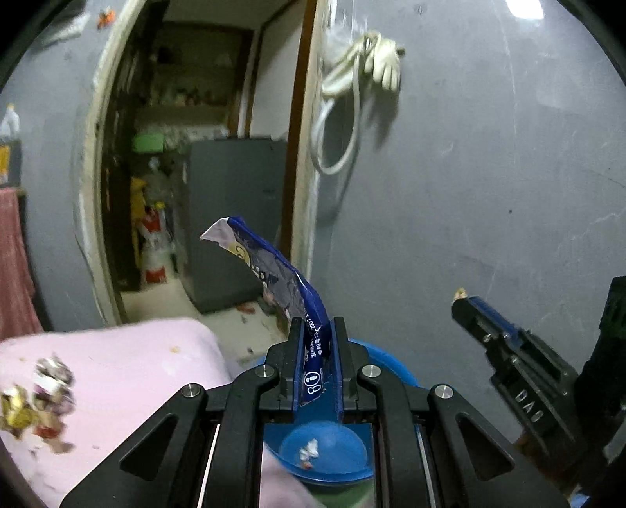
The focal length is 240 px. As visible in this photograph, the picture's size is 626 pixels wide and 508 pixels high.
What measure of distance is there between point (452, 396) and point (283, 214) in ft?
3.011

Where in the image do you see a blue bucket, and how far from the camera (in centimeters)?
[325, 453], 41.8 centimeters

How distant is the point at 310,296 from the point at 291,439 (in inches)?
20.44

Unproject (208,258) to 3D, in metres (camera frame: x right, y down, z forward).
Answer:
(-0.492, -0.025, 1.038)

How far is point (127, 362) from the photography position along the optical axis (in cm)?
20.2

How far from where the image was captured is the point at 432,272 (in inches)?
24.12

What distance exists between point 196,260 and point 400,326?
890mm

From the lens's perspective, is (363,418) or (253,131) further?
(253,131)

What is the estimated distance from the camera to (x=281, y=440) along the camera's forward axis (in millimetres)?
440

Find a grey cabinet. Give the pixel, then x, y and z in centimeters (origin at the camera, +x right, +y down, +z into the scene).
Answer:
(234, 182), at (-36.0, -36.5, 100.1)

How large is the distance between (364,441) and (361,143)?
882 millimetres

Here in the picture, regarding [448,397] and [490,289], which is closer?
[448,397]

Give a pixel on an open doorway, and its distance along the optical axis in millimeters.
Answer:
[196,156], 843 millimeters

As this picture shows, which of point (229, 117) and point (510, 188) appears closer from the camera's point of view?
point (510, 188)

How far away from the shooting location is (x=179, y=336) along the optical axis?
26.9 centimetres

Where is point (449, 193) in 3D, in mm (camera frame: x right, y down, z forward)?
(349, -181, 534)

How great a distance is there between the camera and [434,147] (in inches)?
21.07

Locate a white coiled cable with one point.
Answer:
(352, 78)

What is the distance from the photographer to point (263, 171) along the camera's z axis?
107.8 cm

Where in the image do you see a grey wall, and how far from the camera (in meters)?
(489, 195), 0.444 meters

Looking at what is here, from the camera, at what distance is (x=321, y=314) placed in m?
0.118

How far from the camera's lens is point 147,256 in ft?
4.186
